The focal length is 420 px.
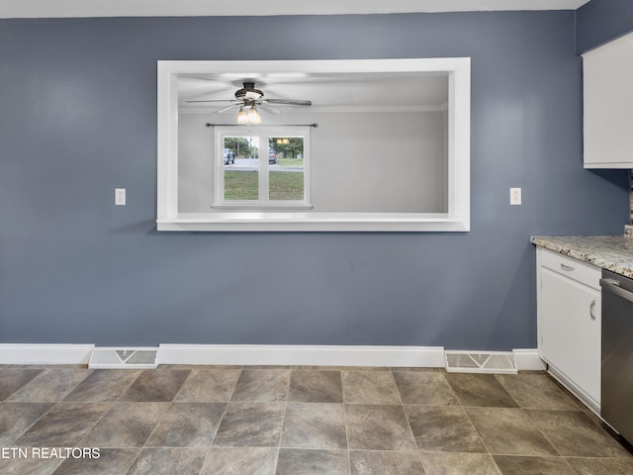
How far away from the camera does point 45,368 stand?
9.26 ft

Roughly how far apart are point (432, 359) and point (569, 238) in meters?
1.17

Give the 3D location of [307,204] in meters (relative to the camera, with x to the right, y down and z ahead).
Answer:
(-0.14, -0.48, 6.09)

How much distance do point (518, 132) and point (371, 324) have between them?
1.60 metres

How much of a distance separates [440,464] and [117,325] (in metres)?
2.24

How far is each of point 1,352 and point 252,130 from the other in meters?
4.23

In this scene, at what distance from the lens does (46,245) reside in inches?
114

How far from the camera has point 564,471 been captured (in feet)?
5.85

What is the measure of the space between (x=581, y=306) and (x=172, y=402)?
2310 millimetres

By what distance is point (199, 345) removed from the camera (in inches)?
114

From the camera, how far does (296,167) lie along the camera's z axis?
20.0 feet

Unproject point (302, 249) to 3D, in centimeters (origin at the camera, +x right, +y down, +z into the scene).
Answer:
(-10, 8, 287)

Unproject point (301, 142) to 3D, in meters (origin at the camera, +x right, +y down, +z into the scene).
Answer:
(-0.22, -1.38, 6.07)

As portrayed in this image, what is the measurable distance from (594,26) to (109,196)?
10.7 ft

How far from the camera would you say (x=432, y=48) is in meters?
2.75

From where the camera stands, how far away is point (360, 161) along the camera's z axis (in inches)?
235

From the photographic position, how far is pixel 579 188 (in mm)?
2760

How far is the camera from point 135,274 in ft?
9.51
